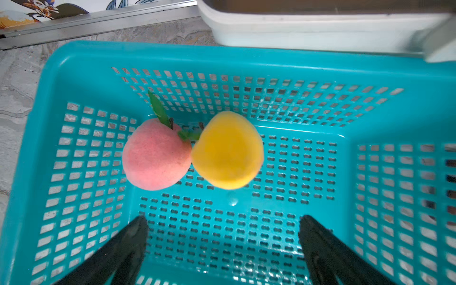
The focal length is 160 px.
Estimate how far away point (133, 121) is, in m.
0.217
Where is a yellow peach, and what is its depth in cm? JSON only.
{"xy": [227, 151], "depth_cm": 13.8}
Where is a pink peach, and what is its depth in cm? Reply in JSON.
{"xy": [155, 155], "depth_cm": 15.5}
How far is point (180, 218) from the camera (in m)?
0.212
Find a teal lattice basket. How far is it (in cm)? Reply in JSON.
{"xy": [246, 59], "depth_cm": 11.9}
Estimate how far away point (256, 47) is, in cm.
11.9
